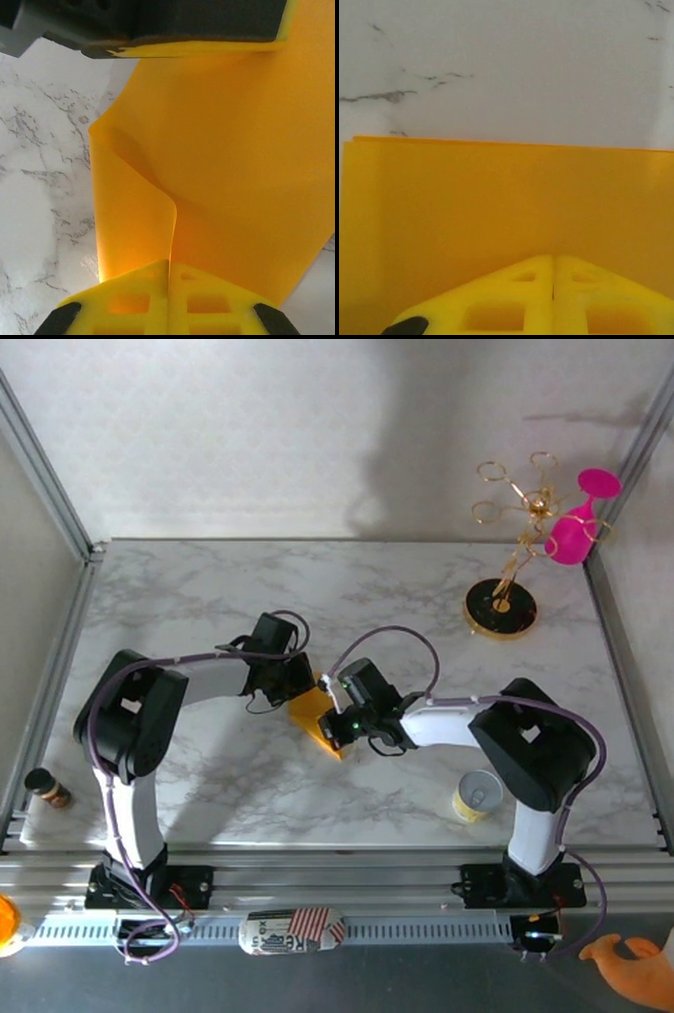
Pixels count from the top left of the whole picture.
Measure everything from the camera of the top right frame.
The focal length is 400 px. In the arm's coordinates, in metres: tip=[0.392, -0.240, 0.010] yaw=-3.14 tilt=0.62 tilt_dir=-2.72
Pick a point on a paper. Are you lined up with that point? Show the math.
Paper: pixel (531, 217)
Where the gripper would land if lowered straight down: (553, 277)
Gap right in the picture ~ -0.007 m
Gap up in the picture ~ 0.018 m
Picture right, in the arm's axes = (cos(yaw), sin(yaw)) = (cos(-3.14), sin(-3.14)) = (-1.000, -0.002)
Picture up, in the arm's axes = (-sin(yaw), cos(yaw)) = (0.002, -1.000)
Move = gap right * picture right + gap up * picture up = -0.007 * (-1.000, -0.002) + 0.018 * (0.002, -1.000) = (0.007, -0.018) m
New position = tip + move = (0.392, -0.240) + (0.007, -0.018) = (0.399, -0.258) m
Length of the move = sqrt(0.007**2 + (-0.018)**2) = 0.019 m
Lined up (within 0.02 m)? 0.019 < 0.02, so yes
